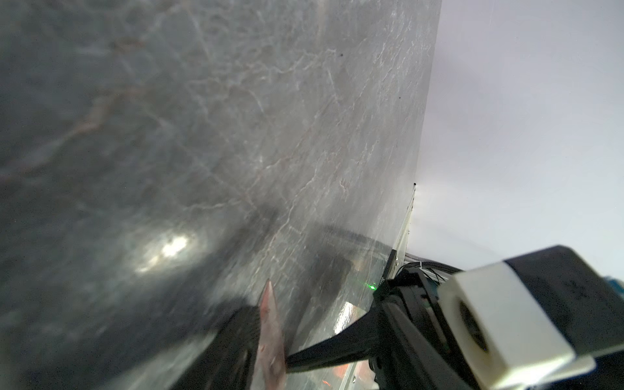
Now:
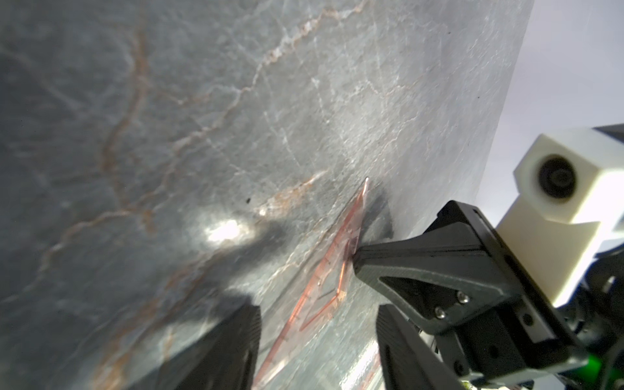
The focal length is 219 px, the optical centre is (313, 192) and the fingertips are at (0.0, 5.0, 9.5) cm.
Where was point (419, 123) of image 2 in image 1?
[322, 177]
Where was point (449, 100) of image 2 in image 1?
[362, 125]
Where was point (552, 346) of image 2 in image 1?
out of view
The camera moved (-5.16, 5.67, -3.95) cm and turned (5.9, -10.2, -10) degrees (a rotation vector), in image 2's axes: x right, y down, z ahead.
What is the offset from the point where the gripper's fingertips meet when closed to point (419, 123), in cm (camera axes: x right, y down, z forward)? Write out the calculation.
Match in image 1: (322, 177)
Lens distortion: small
With the camera's turn undone = (322, 177) rotated by (-5.9, 10.2, 10) degrees = (362, 205)
Disparity in y = 205 − 123 = 82 px
Pixels from centre = 205 − 192 = 13 px
Depth = (focal length × move down − pixels from centre × move ahead) / disparity = (219 × 5.67 − 13 × (-3.95)) / 82 = (1241.73 − (-51.35)) / 82 = 1293.08 / 82 = 15.8 cm
Right of the camera ≈ 7.6 cm
Down from the camera ≈ -4.7 cm
From the fingertips = (right, down, depth) − fingertips = (7.6, -4.7, 15.8) − (0.0, 5.0, 9.5) = (7.6, -9.7, 6.3) cm
Would closing now pinch that exact spot? no
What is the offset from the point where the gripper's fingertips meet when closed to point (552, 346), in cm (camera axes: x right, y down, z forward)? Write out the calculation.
Match in image 1: out of view, so can't triangulate
Estimated depth ≈ 10.0 cm
Right of the camera ≈ 10.9 cm
Down from the camera ≈ 6.6 cm
From the fingertips = (right, down, depth) − fingertips = (10.9, 6.6, 10.0) − (0.0, 5.0, 9.5) = (10.9, 1.6, 0.5) cm
Would closing now pinch that exact spot? no
